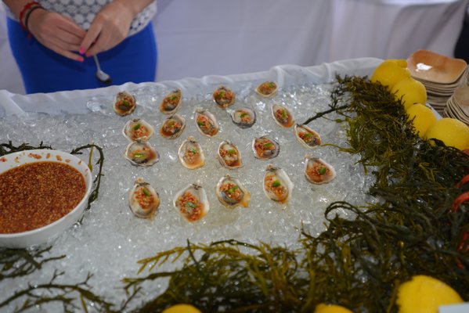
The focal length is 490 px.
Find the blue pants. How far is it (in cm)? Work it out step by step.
Location: (84, 73)
Edge pixels: (16, 62), (156, 62)
Span in the image = 156 - 16 = 140 px
Physical span ≈ 33.8 cm
Distance from the camera = focal length · physical span / span in the image = 490 · 33.8 / 140 = 118.3 cm
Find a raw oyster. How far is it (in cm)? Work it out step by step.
Location: (143, 199)
Edge pixels: (139, 178), (146, 217)
Span in the image = √((146 - 139)² + (217 - 178)²) = 40 px
Physical span ≈ 7.1 cm
Distance from the camera = focal length · physical span / span in the image = 490 · 7.1 / 40 = 87.0 cm
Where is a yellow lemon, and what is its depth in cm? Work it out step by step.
Location: (391, 72)
Edge pixels: (369, 79), (406, 67)
Span in the image = √((406 - 369)² + (79 - 67)²) = 39 px
Physical span ≈ 8.5 cm
Distance from the camera = focal length · physical span / span in the image = 490 · 8.5 / 39 = 106.8 cm
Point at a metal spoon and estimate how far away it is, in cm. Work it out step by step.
Location: (101, 73)
Edge pixels: (93, 55), (107, 84)
Span in the image = √((107 - 93)² + (84 - 55)²) = 32 px
Physical span ≈ 7.4 cm
Distance from the camera = focal length · physical span / span in the image = 490 · 7.4 / 32 = 113.3 cm
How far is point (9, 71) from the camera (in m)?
1.60
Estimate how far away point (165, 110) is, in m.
1.04
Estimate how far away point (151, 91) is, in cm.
107.7
